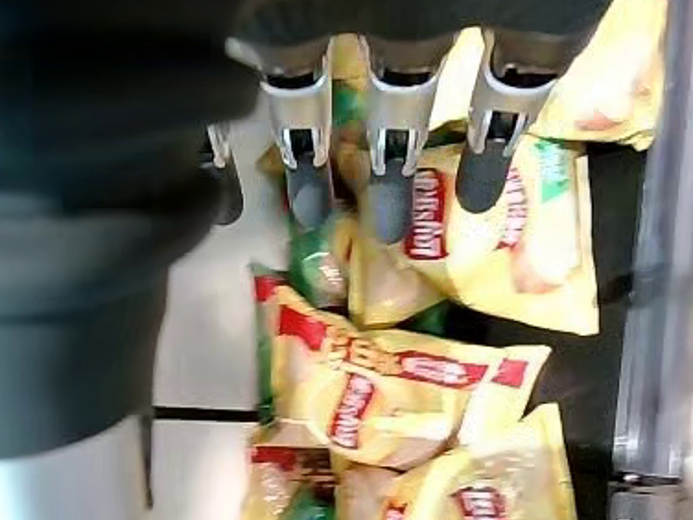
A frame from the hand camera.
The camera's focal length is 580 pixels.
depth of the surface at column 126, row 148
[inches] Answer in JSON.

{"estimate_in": 2.2}

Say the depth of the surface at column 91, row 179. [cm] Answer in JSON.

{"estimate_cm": 5.4}

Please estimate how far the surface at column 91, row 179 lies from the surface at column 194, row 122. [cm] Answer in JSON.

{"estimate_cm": 1.2}

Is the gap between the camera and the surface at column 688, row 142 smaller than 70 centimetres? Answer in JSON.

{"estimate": true}

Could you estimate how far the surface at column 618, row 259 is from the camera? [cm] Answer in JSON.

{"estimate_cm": 46.1}

